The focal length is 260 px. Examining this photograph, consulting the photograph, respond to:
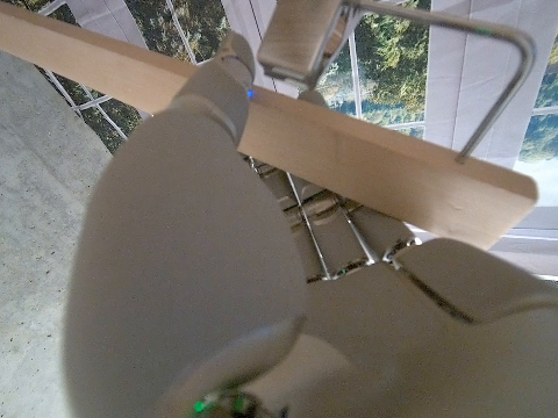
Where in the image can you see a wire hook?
(528, 56)

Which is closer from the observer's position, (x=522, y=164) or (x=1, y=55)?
(x=522, y=164)

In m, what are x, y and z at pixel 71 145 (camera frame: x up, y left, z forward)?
(0.201, 0.718, 0.858)

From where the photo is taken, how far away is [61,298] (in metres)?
0.823

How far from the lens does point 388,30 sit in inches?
17.54

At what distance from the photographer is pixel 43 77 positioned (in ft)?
2.584

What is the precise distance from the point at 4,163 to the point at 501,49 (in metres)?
1.166

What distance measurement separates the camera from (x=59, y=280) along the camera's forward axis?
2.694 ft

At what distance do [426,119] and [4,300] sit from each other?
116.2 centimetres

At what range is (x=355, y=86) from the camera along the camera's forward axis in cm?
51.6

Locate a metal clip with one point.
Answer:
[299, 42]

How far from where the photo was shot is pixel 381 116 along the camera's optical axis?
0.538 meters

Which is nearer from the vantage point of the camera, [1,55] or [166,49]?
[166,49]

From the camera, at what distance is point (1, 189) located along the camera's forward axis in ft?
2.286

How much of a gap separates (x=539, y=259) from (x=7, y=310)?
142.0 cm

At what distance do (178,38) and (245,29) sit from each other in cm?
16.5

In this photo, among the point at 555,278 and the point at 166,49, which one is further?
the point at 555,278

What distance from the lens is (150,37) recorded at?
0.579 m

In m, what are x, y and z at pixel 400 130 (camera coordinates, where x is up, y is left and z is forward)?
(0.146, -0.244, 0.544)
